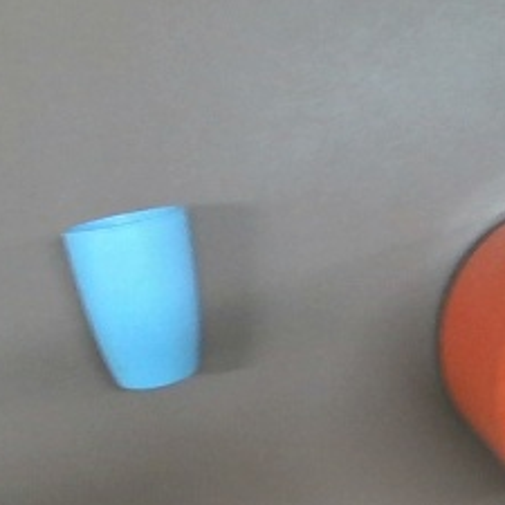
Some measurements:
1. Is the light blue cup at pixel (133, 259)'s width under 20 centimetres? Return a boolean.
True
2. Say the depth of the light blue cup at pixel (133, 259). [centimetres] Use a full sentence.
The range from the camera to the light blue cup at pixel (133, 259) is 52.0 centimetres.
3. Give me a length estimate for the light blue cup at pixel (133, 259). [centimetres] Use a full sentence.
Measured end to end, the light blue cup at pixel (133, 259) is approximately 11.3 centimetres.
